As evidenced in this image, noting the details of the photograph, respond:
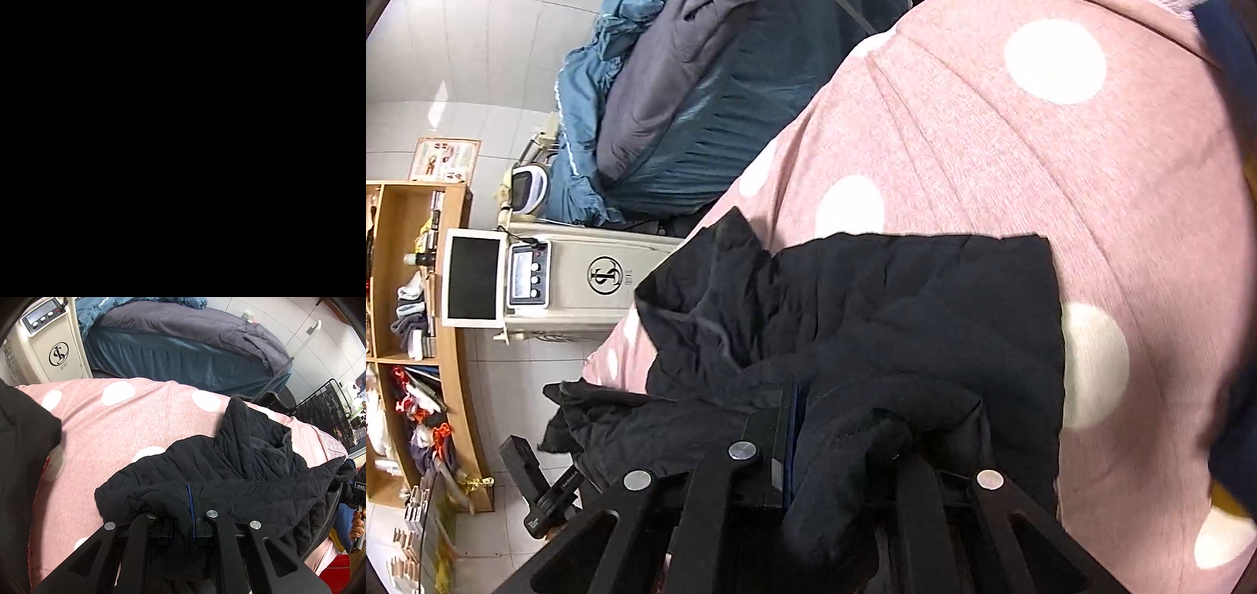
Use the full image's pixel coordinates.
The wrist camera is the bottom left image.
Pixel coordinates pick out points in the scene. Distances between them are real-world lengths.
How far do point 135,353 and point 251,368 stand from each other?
0.717 m

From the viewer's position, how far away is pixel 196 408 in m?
0.287

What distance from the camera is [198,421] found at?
0.908 ft

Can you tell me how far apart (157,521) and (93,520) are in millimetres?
168

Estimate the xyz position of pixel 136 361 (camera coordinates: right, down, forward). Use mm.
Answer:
(-320, -623, 787)

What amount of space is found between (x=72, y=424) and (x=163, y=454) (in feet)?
0.622

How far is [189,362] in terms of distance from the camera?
0.660 meters

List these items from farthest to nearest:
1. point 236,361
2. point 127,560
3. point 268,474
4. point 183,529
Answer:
point 236,361, point 268,474, point 183,529, point 127,560

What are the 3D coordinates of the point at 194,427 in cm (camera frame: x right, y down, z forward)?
(2.4, -4.5, 27.0)

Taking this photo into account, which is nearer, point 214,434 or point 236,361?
point 214,434

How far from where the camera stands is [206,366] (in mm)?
640

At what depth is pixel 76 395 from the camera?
0.224m

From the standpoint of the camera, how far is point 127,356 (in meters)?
0.767

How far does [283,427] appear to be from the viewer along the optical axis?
29.3 cm

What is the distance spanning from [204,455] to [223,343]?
56.9 cm

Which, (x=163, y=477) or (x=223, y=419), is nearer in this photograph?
(x=163, y=477)

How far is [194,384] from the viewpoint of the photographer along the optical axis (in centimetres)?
78.0
